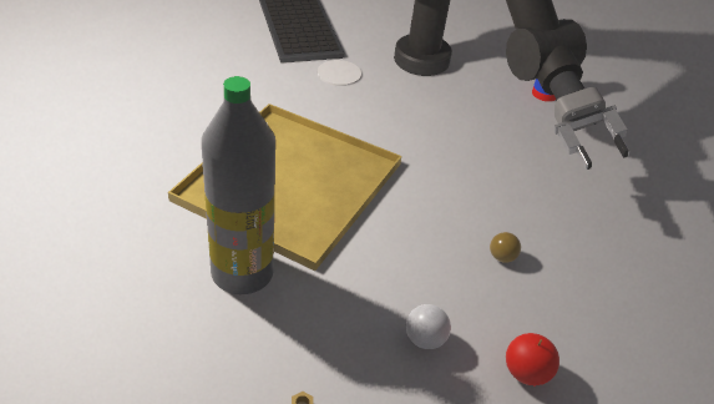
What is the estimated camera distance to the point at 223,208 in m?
0.84

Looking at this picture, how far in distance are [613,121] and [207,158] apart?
608 mm

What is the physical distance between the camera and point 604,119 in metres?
1.07

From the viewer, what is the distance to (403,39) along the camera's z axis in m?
1.41

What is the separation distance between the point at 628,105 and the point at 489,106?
0.27 m

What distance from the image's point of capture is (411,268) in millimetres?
1012

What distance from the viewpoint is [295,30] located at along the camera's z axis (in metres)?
1.44

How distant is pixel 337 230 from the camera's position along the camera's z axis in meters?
1.05

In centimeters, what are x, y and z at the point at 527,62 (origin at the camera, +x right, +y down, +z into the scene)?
(27.1, -22.2, 114.3)

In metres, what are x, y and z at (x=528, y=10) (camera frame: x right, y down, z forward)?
(0.268, -0.300, 1.122)

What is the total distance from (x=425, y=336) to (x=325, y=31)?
0.78m

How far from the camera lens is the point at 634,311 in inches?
39.17

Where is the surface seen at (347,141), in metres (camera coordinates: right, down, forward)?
(-0.018, -0.103, 1.204)

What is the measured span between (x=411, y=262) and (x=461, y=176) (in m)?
0.22

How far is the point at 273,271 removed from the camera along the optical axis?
982 millimetres

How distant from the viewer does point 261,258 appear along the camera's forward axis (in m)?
0.91

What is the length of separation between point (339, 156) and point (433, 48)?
0.34 meters
